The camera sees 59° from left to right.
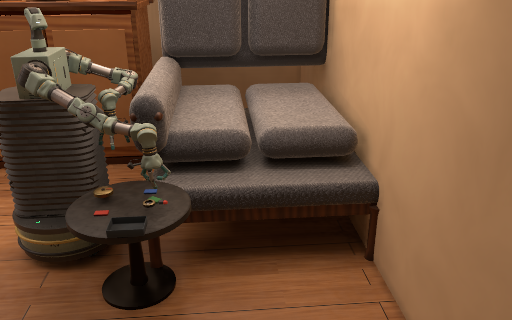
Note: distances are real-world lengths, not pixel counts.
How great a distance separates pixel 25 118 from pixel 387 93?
1748mm

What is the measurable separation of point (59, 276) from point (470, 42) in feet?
7.073

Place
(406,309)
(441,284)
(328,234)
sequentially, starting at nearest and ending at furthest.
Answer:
(441,284), (406,309), (328,234)

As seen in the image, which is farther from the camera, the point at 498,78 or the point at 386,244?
the point at 386,244

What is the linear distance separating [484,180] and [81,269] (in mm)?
1980

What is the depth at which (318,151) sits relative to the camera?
8.003 feet

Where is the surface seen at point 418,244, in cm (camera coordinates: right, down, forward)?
(67.3, 35.0, 188.0)

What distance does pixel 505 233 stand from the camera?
4.259 feet

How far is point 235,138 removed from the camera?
238.3 cm

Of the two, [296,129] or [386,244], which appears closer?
[386,244]

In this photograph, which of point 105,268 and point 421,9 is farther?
point 105,268

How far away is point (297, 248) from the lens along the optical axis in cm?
257.4

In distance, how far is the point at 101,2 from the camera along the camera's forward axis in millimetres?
3178

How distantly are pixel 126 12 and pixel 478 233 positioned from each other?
3362 millimetres

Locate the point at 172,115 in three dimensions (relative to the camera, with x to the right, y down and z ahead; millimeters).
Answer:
(-481, -256, 2613)

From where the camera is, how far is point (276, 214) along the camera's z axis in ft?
7.664

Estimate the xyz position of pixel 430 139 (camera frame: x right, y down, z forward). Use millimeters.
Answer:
(669, -79, 1738)

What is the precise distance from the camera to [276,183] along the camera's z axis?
232.1 centimetres

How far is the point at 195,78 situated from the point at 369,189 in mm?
2485

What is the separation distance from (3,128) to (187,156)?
90.0 centimetres

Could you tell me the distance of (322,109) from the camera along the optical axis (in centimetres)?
275.5

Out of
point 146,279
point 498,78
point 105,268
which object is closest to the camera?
point 498,78

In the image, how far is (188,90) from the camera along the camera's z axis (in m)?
3.226
